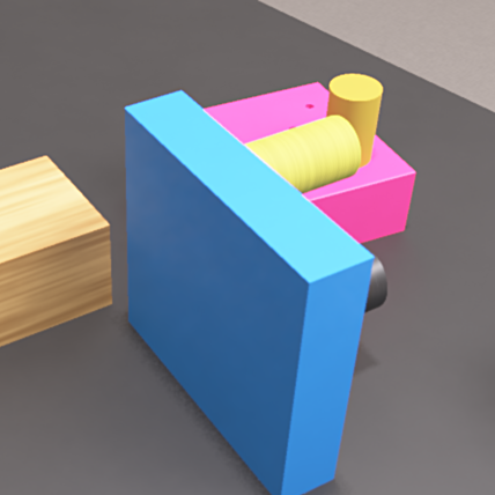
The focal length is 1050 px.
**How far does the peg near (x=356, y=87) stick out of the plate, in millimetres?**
36 mm

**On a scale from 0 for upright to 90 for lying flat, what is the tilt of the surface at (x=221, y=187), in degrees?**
89°

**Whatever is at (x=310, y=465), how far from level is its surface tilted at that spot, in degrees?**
90°

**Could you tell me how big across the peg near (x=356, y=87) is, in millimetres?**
23 mm

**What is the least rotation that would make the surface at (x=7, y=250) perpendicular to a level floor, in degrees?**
90°

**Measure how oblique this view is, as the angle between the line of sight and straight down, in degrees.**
52°

